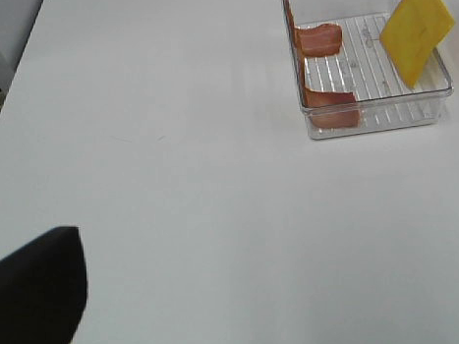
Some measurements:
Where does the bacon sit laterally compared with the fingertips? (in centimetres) 5.2 to the right
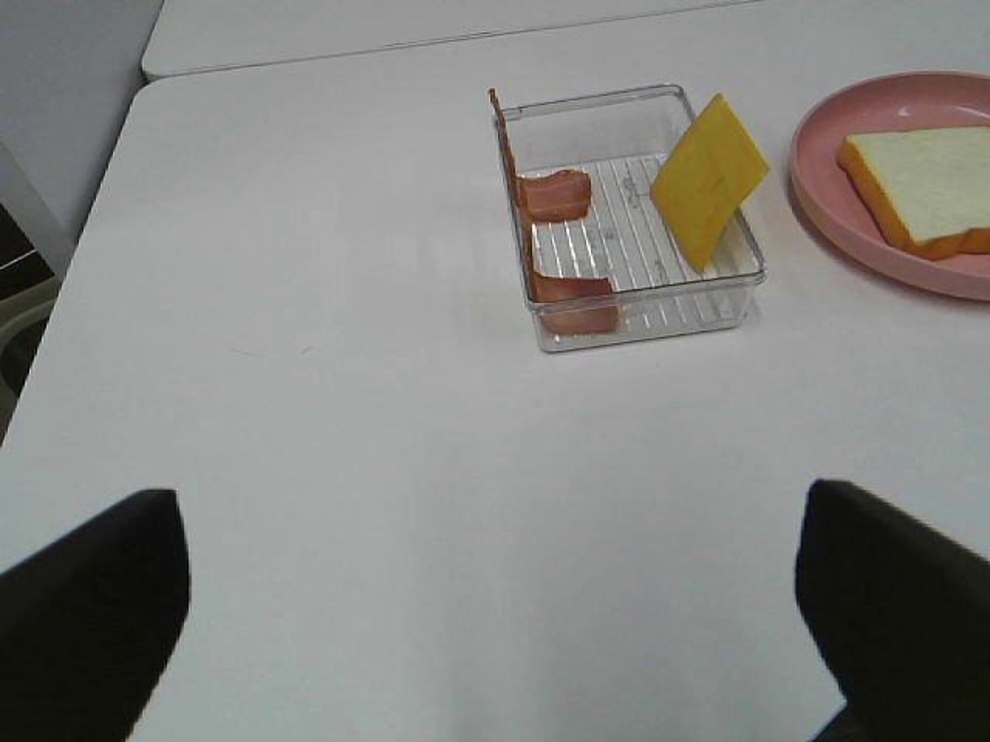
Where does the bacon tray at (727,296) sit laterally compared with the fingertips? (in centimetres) 13.8 to the right
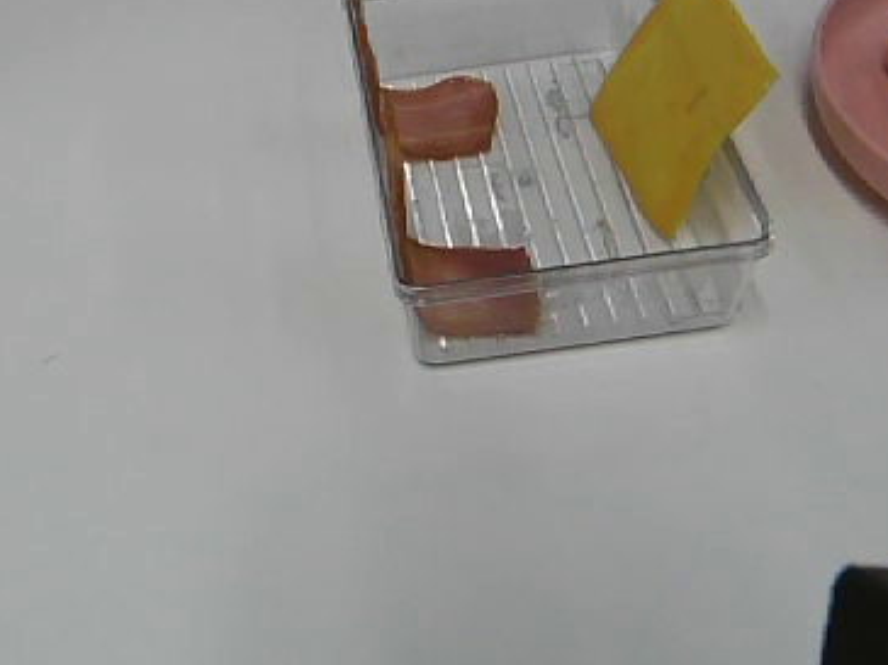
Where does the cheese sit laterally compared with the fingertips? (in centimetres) 14.1 to the right
